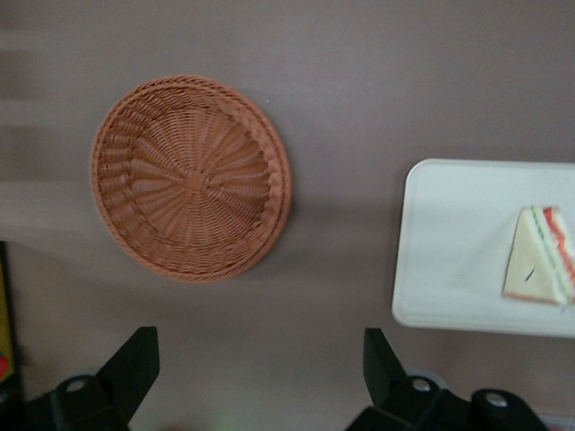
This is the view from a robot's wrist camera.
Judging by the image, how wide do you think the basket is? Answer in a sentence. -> Measured across, the basket comes to 29.0 centimetres.
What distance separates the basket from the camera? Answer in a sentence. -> The depth of the basket is 53.2 centimetres.
